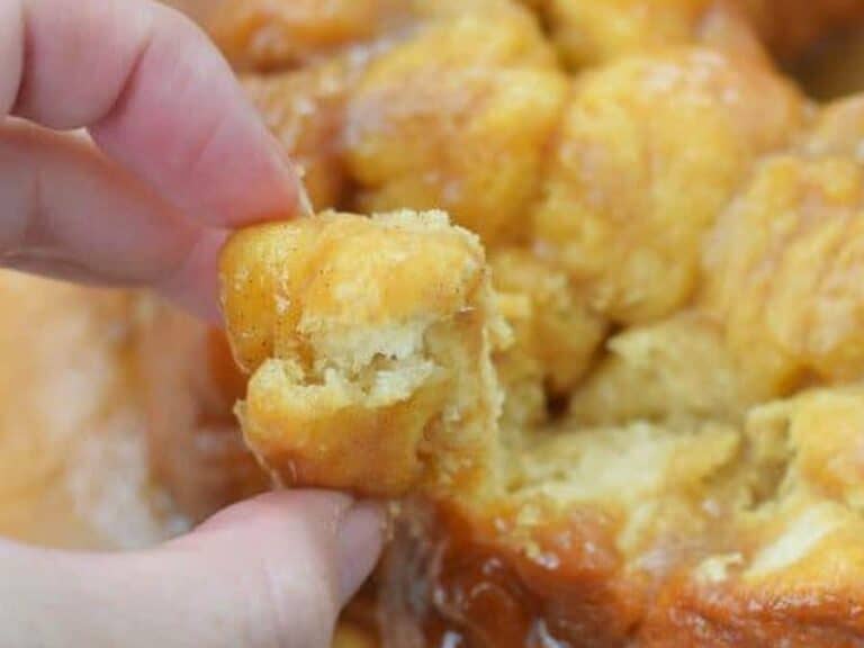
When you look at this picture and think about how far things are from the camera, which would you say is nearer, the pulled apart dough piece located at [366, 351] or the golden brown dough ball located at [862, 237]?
pulled apart dough piece
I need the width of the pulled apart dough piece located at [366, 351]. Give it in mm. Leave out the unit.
34
